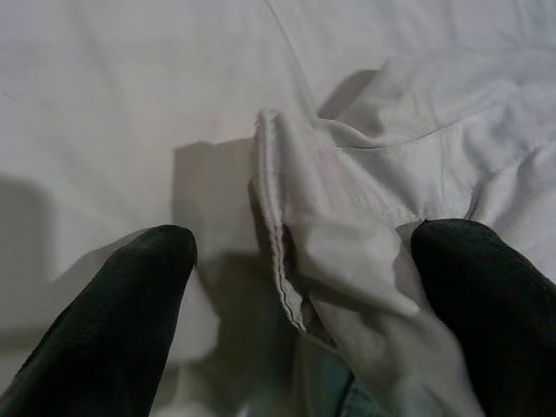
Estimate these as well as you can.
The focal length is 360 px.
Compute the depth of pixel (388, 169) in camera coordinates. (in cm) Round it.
11
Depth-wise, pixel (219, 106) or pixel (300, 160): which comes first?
pixel (300, 160)
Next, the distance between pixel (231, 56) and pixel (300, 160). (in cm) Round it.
7
